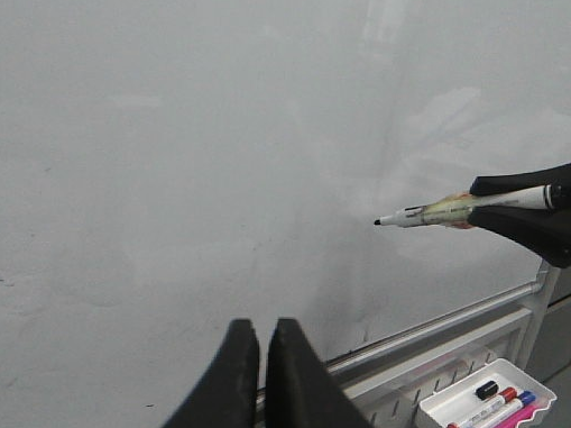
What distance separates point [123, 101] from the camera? Roughly 284 millimetres.
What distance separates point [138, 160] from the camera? Roughly 302 millimetres.
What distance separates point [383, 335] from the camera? Roughly 547 millimetres.
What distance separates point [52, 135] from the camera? Roughly 266 millimetres.
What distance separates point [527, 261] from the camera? Roughly 715 millimetres.
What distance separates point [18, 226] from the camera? Roughly 272 millimetres.
